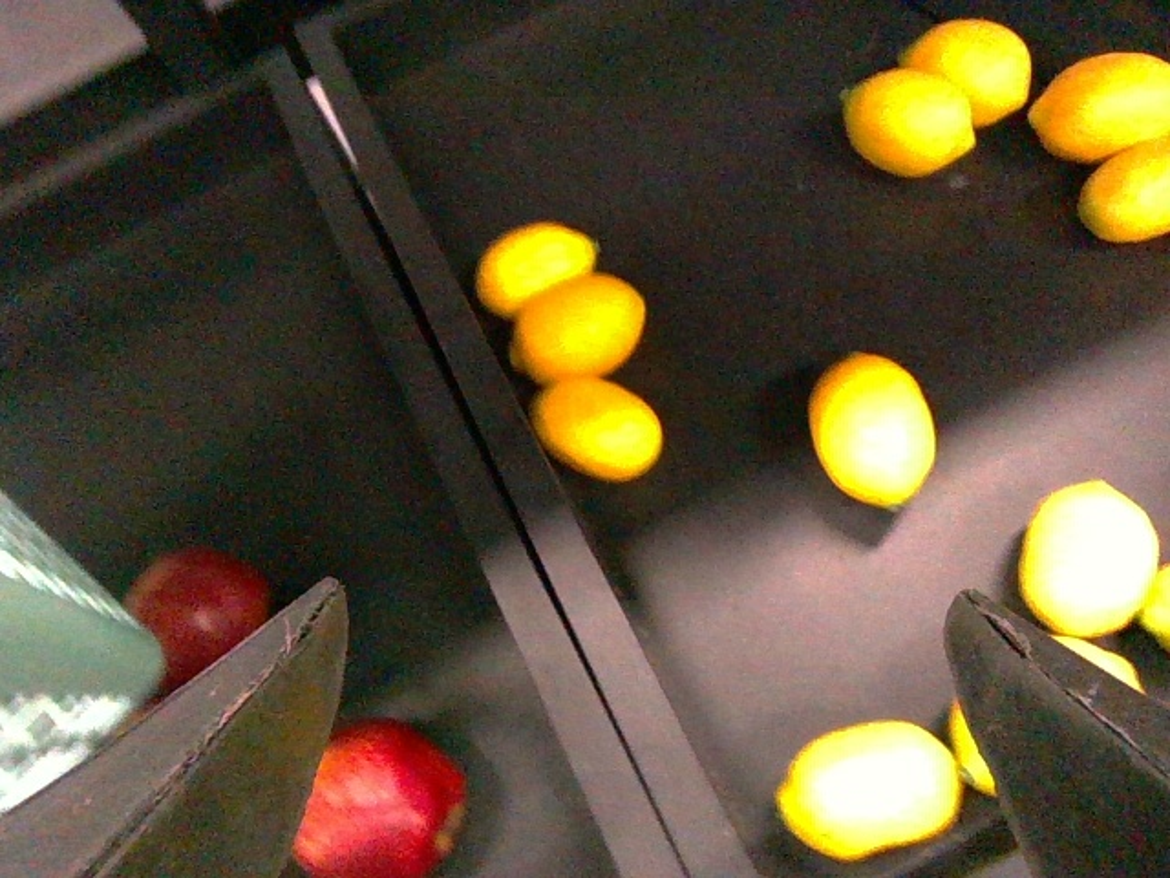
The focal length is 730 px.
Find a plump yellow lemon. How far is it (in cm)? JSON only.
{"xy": [872, 427], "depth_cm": 38.8}
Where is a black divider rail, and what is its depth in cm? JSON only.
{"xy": [532, 551], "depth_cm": 39.3}
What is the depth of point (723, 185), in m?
0.55
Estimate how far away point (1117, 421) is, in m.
0.42
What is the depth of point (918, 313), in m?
0.48
